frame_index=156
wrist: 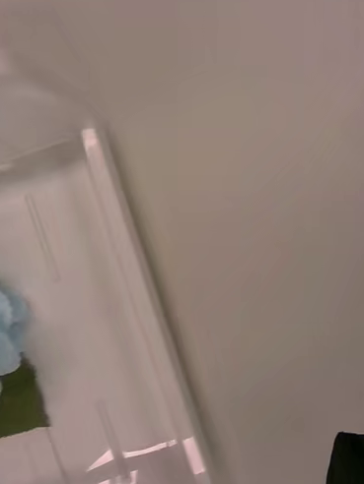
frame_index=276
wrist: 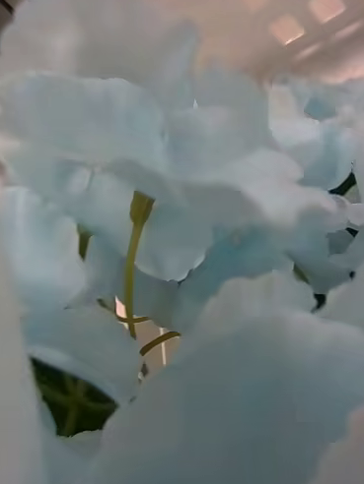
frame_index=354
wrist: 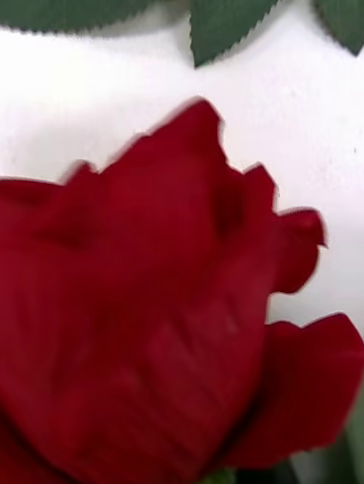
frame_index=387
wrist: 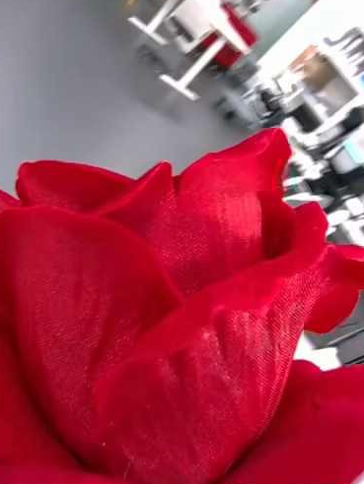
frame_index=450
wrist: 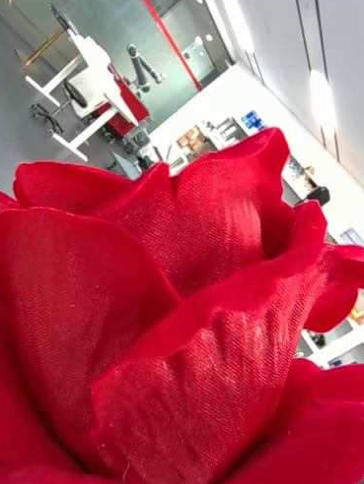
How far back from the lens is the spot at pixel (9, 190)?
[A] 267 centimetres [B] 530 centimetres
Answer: A
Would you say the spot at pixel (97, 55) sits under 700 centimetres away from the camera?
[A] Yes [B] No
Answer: A
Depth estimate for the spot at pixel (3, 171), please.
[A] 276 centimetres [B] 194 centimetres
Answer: A
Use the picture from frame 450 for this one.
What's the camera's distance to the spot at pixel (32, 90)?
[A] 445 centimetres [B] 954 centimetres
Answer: A
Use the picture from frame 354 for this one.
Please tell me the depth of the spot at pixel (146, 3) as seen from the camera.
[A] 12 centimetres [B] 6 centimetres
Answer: A
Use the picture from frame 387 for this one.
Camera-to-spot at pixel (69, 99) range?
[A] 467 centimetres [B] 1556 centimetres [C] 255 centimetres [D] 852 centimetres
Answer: C
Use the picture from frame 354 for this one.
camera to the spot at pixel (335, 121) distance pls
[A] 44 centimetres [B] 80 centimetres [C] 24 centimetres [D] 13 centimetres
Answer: D
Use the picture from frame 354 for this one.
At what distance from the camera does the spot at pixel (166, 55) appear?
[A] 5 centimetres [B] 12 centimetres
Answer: B
